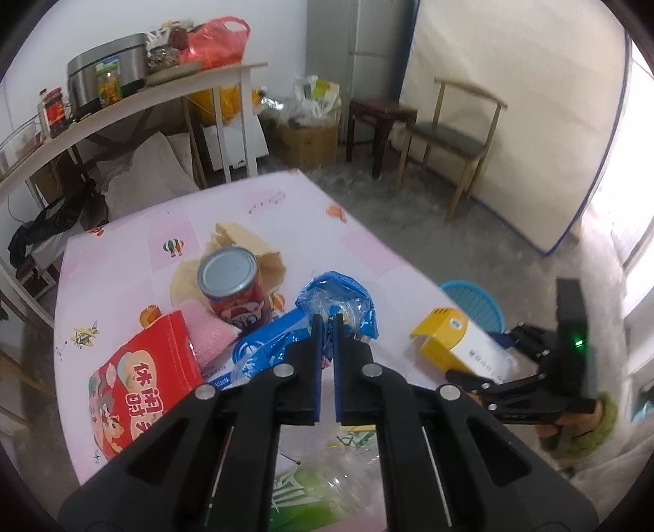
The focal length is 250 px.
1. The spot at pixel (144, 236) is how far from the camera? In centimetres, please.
39.5cm or so.
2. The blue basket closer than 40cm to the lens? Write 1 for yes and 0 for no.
0
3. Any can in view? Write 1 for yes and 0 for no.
1
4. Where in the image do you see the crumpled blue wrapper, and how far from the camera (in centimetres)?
(339, 297), 15.0cm
